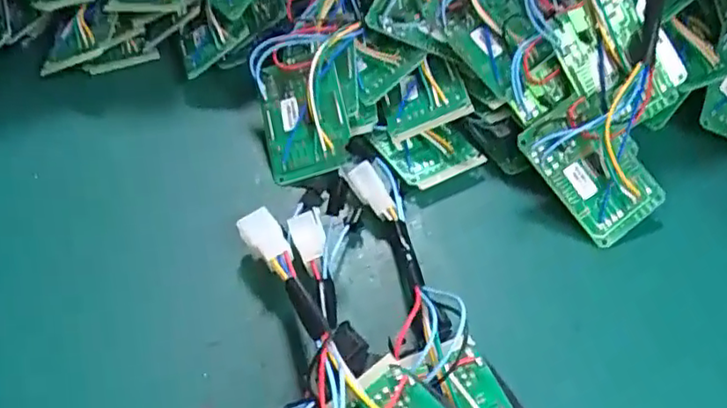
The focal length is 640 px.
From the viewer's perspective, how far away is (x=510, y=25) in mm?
364

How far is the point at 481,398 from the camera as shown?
0.275 meters

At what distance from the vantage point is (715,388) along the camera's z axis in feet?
0.955

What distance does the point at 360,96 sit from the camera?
1.228 feet

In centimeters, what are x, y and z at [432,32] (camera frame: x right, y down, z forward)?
(4.2, -10.3, 38.2)

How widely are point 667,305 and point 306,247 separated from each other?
184 mm

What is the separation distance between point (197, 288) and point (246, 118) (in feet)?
0.511

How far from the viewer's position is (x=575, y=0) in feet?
1.151

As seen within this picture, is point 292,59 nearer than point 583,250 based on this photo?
No

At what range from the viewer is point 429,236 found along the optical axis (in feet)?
1.124

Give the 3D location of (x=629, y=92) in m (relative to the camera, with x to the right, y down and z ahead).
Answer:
(0.142, -0.060, 0.340)

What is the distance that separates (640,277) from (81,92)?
1.158 ft

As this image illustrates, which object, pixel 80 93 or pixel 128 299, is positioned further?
pixel 128 299

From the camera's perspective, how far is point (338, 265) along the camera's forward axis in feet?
1.062

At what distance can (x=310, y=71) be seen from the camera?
365 millimetres

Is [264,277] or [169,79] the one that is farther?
[169,79]

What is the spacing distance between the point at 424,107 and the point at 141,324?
281mm

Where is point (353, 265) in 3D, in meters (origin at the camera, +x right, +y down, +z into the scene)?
(-0.005, 0.032, 0.326)

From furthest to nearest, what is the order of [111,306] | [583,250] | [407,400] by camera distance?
[111,306] → [583,250] → [407,400]

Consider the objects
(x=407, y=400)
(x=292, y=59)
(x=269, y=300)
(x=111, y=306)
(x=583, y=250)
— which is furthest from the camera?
(x=111, y=306)

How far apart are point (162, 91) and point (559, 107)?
24.7 cm

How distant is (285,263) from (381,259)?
5.3 cm

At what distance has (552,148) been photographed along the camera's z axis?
34.2 centimetres
